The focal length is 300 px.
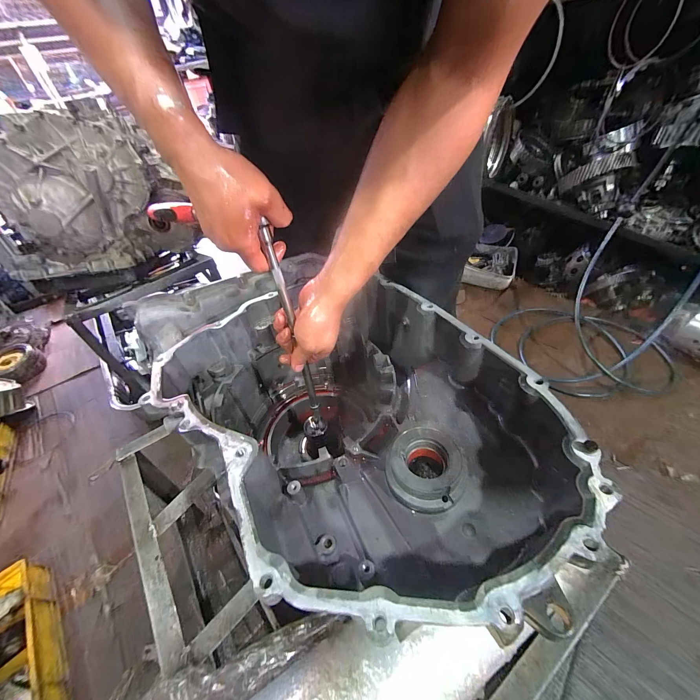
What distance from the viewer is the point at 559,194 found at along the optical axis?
3.475 ft

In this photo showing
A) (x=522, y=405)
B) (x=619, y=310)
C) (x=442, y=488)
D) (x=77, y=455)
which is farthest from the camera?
(x=619, y=310)

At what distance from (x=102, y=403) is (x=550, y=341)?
5.381ft

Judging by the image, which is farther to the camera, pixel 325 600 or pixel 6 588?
pixel 6 588

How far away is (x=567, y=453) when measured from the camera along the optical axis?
0.248 meters

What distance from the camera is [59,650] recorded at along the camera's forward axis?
0.624 meters

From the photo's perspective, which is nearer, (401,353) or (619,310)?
(401,353)

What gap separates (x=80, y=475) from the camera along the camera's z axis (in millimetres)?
909

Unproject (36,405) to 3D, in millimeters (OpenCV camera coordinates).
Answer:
(-1126, 198, 1083)

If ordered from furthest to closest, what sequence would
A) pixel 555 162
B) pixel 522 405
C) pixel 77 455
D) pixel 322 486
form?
pixel 555 162, pixel 77 455, pixel 322 486, pixel 522 405

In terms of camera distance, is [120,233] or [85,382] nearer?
[120,233]

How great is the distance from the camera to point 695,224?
0.921 m

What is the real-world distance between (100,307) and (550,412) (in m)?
1.022

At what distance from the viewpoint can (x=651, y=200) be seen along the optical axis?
980 mm

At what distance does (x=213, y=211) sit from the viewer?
291mm

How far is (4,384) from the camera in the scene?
106.9cm

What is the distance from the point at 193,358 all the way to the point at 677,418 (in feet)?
4.190

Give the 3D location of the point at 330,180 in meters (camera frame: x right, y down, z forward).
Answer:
(-0.026, -0.228, 0.406)

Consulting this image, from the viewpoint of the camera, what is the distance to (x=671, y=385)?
93.2cm

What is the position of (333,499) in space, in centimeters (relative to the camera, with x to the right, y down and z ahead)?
(-1.8, 16.5, 33.4)

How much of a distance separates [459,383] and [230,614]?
1.403 ft

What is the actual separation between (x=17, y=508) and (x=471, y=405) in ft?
4.167

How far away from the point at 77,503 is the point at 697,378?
1.923 m
